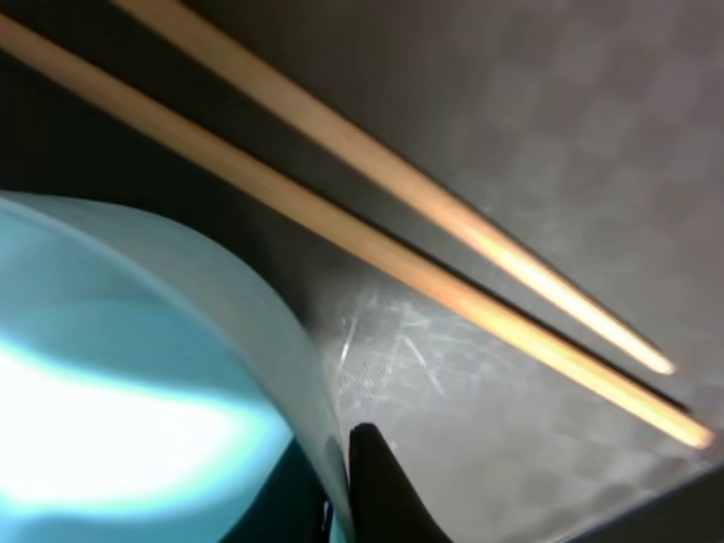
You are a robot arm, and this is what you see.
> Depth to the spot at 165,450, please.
The spot at 165,450 sits about 12.2 cm away.
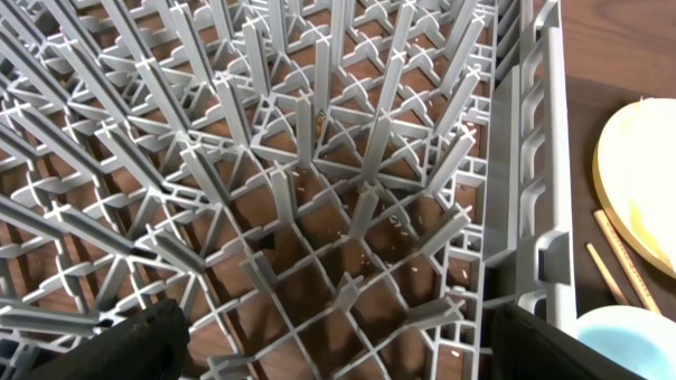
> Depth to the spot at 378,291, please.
The spot at 378,291 sits about 27.2 cm away.
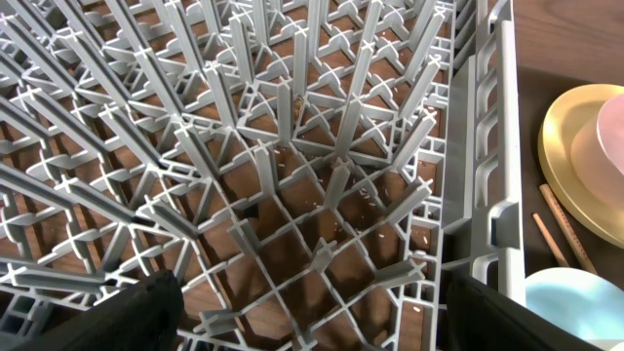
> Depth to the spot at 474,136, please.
The spot at 474,136 sits about 25.7 cm away.
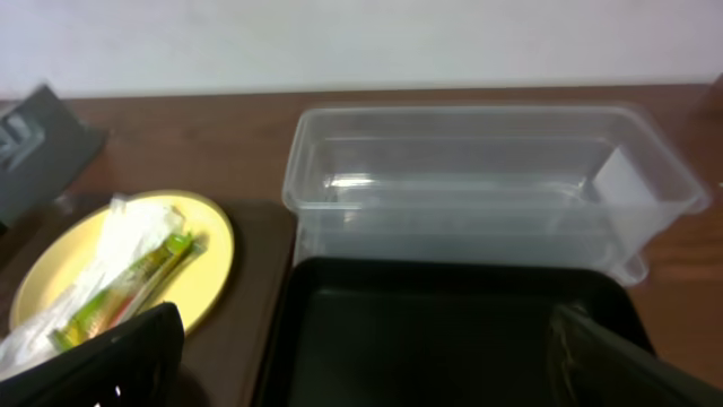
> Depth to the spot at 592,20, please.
The spot at 592,20 sits about 49.6 cm away.
